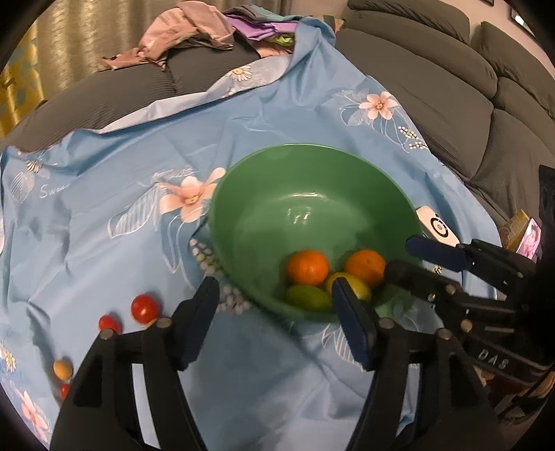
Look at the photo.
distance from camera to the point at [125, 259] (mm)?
212

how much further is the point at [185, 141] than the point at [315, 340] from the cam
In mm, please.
183

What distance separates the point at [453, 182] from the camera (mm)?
397

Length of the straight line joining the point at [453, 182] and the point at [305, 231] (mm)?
451

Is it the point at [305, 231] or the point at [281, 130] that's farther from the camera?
point at [281, 130]

